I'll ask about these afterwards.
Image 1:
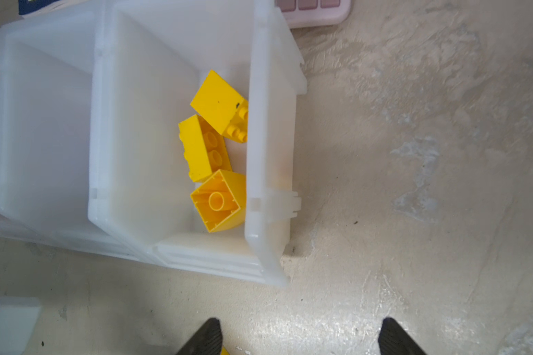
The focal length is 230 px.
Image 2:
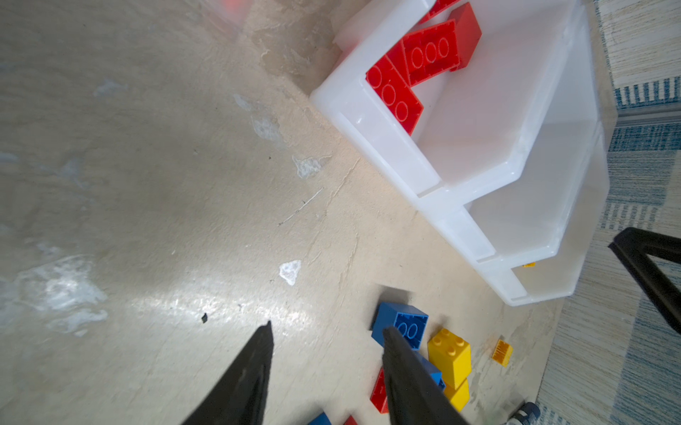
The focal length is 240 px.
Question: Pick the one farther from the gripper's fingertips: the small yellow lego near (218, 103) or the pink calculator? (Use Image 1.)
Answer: pink calculator

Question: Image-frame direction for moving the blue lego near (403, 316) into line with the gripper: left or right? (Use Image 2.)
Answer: left

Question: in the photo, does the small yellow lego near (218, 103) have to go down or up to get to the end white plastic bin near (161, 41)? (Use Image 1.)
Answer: up

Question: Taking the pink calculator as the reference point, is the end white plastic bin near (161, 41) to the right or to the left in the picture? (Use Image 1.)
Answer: left

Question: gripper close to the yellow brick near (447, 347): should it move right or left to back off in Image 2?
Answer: left

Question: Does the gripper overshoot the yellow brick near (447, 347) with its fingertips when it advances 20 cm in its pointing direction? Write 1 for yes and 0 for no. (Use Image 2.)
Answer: 1

